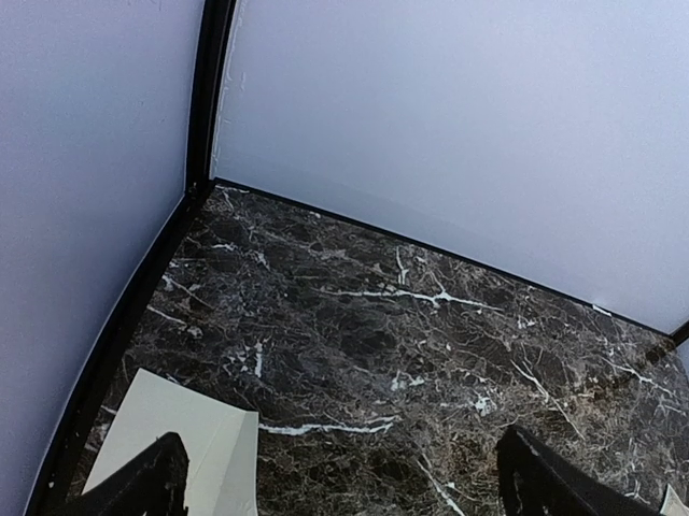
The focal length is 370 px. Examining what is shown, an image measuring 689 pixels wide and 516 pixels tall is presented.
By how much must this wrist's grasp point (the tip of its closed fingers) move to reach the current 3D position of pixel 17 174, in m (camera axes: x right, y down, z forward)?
(-0.197, -0.106, 0.071)

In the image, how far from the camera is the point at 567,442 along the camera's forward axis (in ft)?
1.269

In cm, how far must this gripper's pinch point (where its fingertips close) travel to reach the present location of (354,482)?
25.8

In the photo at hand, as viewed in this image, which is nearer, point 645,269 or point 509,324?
point 509,324

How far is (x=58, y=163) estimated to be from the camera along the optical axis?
0.674 ft

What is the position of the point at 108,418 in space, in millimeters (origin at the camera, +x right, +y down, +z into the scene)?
(-203, 142, 266)

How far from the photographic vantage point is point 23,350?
0.200 m

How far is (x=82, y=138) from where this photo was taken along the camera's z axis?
0.225 meters

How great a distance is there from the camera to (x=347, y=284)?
0.462 m

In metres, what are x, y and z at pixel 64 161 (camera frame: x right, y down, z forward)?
(-0.196, -0.071, 0.211)

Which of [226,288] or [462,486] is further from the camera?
[226,288]

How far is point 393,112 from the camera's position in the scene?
17.56 inches

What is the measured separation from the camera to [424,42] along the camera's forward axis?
1.238 feet

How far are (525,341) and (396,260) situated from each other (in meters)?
0.231

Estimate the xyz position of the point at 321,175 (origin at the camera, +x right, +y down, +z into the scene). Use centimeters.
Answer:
(-2.0, -12.1, 52.5)

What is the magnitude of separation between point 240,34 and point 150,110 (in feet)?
0.526

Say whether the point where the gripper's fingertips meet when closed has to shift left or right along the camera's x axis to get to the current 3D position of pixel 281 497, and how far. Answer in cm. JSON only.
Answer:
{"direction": "left", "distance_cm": 4.9}

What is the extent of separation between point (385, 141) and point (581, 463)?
1.702 feet

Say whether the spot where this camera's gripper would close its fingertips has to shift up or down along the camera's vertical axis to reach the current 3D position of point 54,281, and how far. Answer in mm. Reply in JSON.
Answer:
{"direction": "up", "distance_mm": 37}

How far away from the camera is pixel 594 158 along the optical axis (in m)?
0.436

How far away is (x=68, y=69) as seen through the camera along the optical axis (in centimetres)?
17.7

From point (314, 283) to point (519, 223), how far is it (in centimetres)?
33.8

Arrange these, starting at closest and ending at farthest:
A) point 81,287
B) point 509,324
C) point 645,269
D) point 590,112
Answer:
point 81,287 → point 590,112 → point 509,324 → point 645,269

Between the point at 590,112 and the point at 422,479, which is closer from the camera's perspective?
the point at 422,479

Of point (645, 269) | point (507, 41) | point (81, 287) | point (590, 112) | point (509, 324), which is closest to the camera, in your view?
point (81, 287)

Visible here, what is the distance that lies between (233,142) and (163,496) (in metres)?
0.497

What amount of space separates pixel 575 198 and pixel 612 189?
0.069 meters
